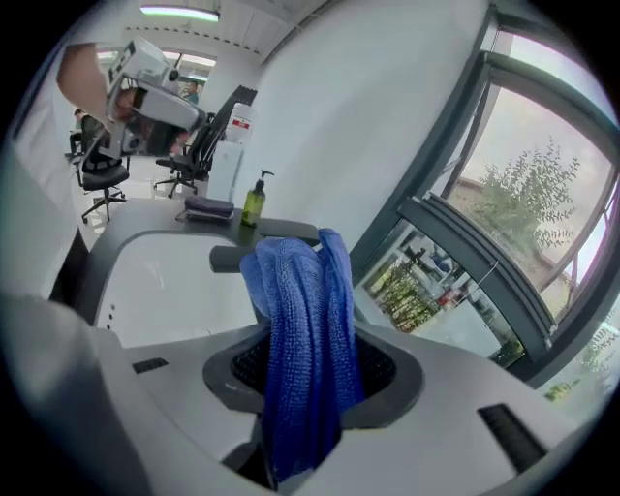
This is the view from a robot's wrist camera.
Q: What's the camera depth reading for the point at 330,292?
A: 94 millimeters
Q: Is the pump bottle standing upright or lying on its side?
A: standing upright
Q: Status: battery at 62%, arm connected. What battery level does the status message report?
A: 62%
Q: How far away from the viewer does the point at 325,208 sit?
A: 483 millimeters
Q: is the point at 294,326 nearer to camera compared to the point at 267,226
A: Yes
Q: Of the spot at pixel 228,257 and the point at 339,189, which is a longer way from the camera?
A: The point at 339,189
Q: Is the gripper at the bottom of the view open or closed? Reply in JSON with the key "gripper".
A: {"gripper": "closed"}
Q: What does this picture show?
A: A wrist camera's fisheye view of a gripper holding a blue cloth in an office-like room, with a green pump bottle on a table, office chairs and a large window.
